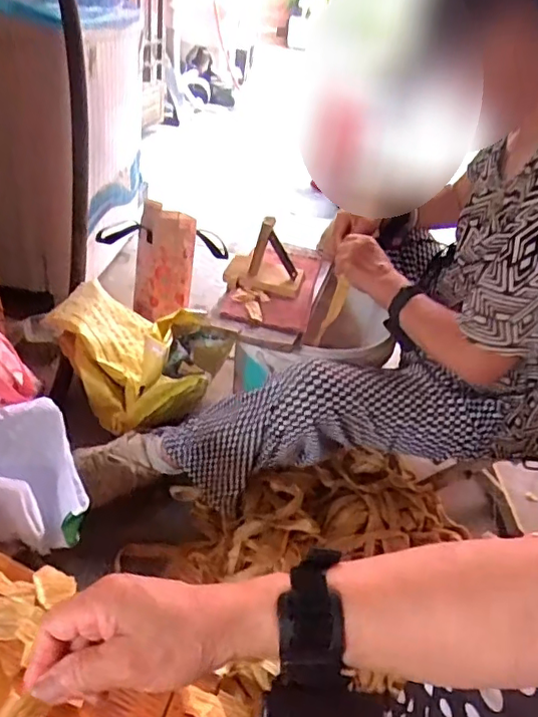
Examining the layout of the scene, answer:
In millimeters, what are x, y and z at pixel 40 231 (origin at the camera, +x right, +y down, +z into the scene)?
(-526, -292, 1327)

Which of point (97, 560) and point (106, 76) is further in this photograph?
point (106, 76)

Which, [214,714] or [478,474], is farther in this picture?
[478,474]

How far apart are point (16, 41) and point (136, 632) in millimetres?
1115

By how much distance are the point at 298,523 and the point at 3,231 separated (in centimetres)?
100.3

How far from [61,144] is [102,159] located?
19.5 centimetres

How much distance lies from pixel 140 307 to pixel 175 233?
0.680 ft

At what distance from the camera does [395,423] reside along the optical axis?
2.867 feet

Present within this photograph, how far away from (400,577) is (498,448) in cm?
68.1

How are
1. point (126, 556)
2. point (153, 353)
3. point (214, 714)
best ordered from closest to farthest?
point (214, 714) → point (126, 556) → point (153, 353)

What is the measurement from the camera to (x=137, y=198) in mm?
1783

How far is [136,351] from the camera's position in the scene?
119.8 centimetres

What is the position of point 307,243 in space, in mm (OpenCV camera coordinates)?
(150, -446, 2234)

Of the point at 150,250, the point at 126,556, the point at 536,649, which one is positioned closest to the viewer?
the point at 536,649

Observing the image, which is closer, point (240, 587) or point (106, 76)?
point (240, 587)

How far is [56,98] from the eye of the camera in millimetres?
1129

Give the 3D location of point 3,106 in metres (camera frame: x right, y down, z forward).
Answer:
(-0.543, -0.514, 1.178)

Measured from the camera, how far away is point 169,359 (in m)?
1.055

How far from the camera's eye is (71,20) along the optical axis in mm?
1076

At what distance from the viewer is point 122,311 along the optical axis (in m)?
1.221

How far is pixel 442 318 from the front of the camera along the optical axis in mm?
848

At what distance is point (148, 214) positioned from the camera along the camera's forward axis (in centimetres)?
128.5

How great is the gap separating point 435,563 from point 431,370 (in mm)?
657
